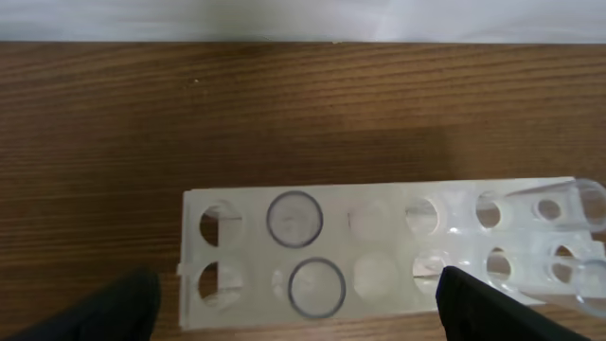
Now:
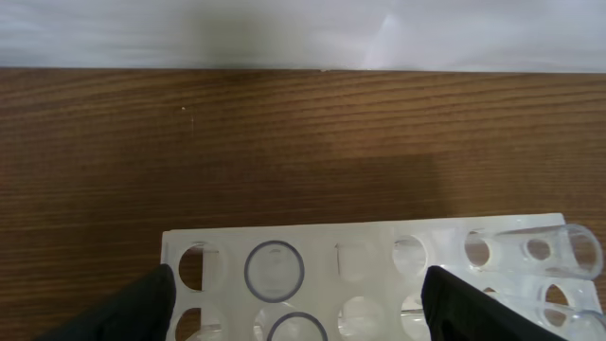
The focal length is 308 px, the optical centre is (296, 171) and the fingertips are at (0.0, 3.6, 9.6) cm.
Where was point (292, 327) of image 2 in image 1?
[308, 279]
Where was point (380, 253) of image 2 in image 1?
[392, 212]
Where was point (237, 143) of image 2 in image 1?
[249, 115]
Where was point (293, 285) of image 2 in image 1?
[313, 231]
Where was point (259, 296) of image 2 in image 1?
[280, 241]
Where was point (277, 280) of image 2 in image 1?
[297, 230]
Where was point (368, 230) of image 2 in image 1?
[381, 191]
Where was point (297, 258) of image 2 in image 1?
[317, 209]
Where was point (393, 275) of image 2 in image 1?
[405, 232]
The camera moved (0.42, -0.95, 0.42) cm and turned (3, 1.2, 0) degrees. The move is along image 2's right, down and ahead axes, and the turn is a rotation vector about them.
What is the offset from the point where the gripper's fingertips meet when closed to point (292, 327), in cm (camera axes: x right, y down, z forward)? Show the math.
In image 1: (308, 279)
Lens distortion: small
With the camera's turn undone = (308, 279) rotated by (-3, -1.2, 0) degrees = (302, 297)
Parallax in y = 297 − 327 = -30 px
Pixels from centre = 297 − 171 = 126 px
Depth = (focal length × move down − pixels from centre × move ahead) ÷ parallax = (308 × (-0.95) − 126 × 0.42) ÷ (-30) = (-292.6 − 52.92) ÷ (-30) = -345.52 ÷ (-30) = 11.5 cm
Right of the camera = (x − centre x) × depth ÷ focal length = (292 − 296) × 11.5 ÷ 308 = -0.1 cm
Down from the camera = (y − centre y) × depth ÷ focal length = (327 − 171) × 11.5 ÷ 308 = 5.8 cm
From the fingertips = (right, down, depth) − fingertips = (-0.1, 5.8, 11.5) − (0.0, 3.6, 9.6) = (-0.1, 2.2, 1.9) cm
Between the fingers? no
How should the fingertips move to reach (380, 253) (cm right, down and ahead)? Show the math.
In image 1: (392, 212)
Lens distortion: small
With the camera's turn undone = (392, 212) rotated by (-3, -1.2, 0) degrees = (386, 228)
Parallax in y = 228 − 253 = -25 px
Pixels from centre = 228 − 171 = 57 px
Depth = (focal length × move down − pixels from centre × move ahead) ÷ parallax = (308 × (-0.95) − 57 × 0.42) ÷ (-25) = (-292.6 − 23.94) ÷ (-25) = -316.54 ÷ (-25) = 12.7 cm
Right of the camera = (x − centre x) × depth ÷ focal length = (380 − 296) × 12.7 ÷ 308 = 3.5 cm
Down from the camera = (y − centre y) × depth ÷ focal length = (253 − 171) × 12.7 ÷ 308 = 3.4 cm
From the fingertips = (right, down, depth) − fingertips = (3.5, 3.4, 12.7) − (0.0, 3.6, 9.6) = (3.5, -0.2, 3.1) cm
Between the fingers? no
